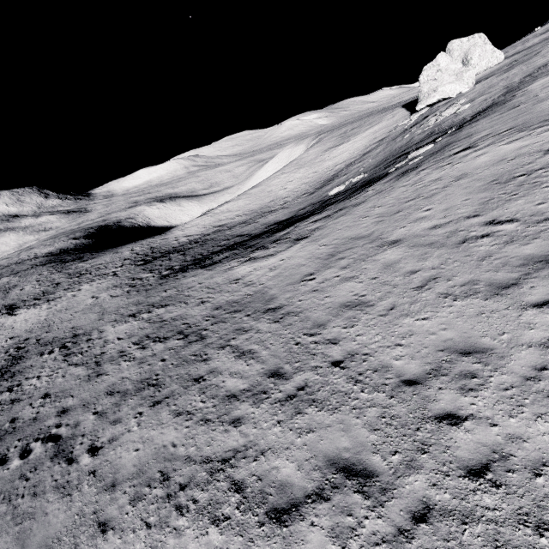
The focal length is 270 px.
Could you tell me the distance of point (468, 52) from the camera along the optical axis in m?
42.8

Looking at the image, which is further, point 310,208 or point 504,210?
point 310,208

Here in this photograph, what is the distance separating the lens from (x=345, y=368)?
27.8ft

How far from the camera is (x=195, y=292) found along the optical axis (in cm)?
2073

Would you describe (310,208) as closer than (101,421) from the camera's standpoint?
No

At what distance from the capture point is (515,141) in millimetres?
14805

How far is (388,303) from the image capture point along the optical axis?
32.6 feet

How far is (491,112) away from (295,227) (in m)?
18.5

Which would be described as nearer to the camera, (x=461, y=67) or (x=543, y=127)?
(x=543, y=127)

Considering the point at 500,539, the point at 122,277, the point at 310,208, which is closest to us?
the point at 500,539

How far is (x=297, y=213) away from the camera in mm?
31547

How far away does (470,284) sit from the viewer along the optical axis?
885 cm

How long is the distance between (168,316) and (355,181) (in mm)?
23246

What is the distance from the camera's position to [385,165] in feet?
90.8

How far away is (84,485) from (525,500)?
1162 cm

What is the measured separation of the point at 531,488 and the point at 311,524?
13.2 ft

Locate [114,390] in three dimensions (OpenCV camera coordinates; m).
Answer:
(-7.61, 5.53, 13.05)

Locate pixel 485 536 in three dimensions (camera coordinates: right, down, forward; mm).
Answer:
(3440, 4281, 4484)

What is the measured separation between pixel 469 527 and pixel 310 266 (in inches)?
463

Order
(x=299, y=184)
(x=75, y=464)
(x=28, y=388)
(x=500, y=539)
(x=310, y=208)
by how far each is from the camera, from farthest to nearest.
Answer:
1. (x=299, y=184)
2. (x=310, y=208)
3. (x=28, y=388)
4. (x=75, y=464)
5. (x=500, y=539)

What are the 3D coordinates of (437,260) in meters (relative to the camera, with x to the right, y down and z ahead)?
(6.26, -0.55, 10.57)

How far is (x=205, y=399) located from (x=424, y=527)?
733 centimetres

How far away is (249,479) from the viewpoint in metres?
6.94
